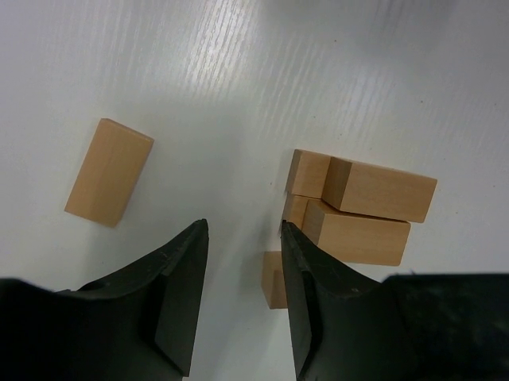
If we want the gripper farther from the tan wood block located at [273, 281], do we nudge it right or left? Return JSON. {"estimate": "left"}
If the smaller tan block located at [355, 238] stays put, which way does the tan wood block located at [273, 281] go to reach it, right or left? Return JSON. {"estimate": "right"}
